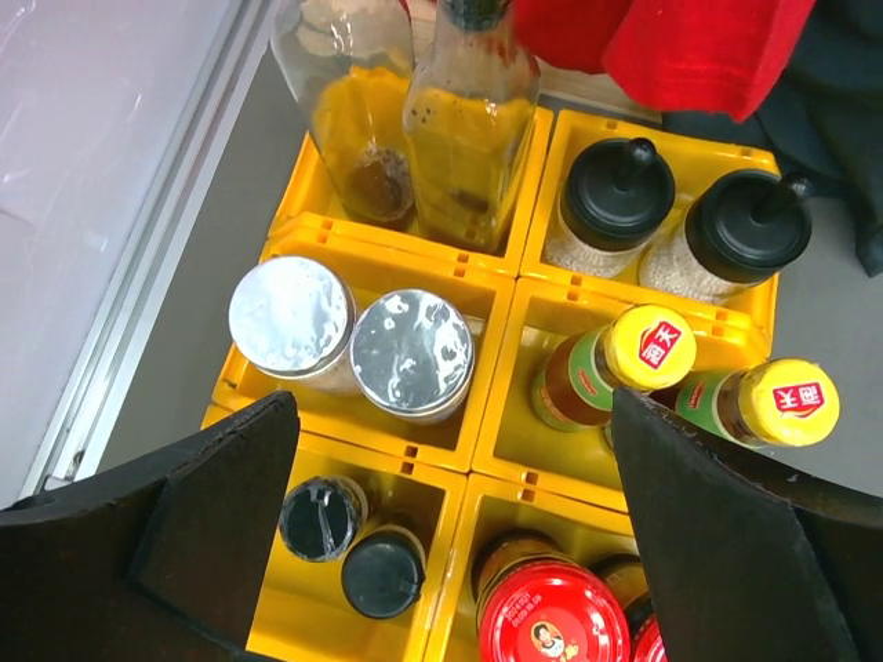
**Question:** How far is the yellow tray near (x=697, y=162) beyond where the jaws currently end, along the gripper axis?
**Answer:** That'd be 23.4 cm.

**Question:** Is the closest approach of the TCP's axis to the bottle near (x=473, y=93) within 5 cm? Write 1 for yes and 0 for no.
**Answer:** 1

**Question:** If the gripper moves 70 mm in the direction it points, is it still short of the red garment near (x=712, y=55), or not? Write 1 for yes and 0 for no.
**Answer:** 1

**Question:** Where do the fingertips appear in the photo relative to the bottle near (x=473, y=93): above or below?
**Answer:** The fingertips appear below the bottle near (x=473, y=93) in the photo.

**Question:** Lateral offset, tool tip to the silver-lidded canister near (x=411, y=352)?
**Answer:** It comes to 1.8 cm left.

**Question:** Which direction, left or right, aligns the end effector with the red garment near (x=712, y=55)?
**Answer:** Pretty sure it's right.

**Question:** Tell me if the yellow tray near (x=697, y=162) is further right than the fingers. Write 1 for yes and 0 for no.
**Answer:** 1

